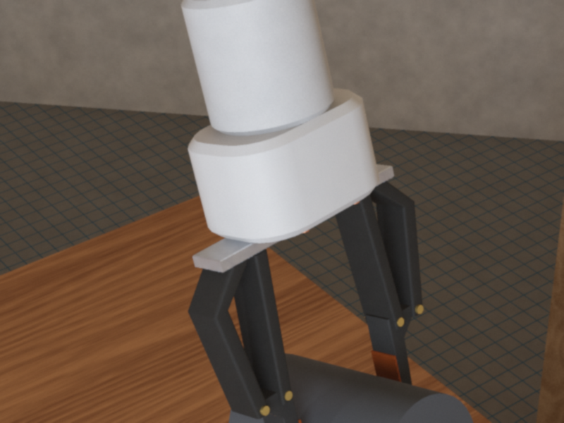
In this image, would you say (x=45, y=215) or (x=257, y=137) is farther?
(x=45, y=215)

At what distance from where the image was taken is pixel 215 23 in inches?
24.73

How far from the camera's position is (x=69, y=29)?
3.208 meters

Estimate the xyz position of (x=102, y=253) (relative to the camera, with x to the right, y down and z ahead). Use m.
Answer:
(-0.186, 0.043, 1.504)

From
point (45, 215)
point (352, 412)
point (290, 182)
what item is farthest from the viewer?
point (45, 215)

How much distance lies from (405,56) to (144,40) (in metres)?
0.574

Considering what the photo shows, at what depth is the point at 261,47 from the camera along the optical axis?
2.062 ft

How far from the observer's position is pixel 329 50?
10.300 feet

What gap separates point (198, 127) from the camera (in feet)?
10.613

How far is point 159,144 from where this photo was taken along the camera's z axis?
317.8 cm

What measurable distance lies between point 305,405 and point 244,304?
6.9 centimetres

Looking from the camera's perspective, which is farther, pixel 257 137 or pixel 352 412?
pixel 352 412

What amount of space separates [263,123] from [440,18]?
8.103 feet

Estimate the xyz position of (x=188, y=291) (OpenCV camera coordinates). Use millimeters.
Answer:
(-93, 80, 1449)

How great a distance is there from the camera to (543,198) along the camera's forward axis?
2991 millimetres

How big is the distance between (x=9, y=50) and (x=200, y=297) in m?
2.698

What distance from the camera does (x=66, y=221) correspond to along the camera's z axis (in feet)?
9.620

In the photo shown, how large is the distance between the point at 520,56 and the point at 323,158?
249.5cm

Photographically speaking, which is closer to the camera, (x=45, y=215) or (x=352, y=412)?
(x=352, y=412)

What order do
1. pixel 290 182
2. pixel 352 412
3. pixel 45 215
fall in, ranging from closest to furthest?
1. pixel 290 182
2. pixel 352 412
3. pixel 45 215

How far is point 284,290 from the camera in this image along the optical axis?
57.04 inches

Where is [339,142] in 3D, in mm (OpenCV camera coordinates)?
(26, -31, 657)

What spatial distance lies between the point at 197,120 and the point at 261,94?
2636mm
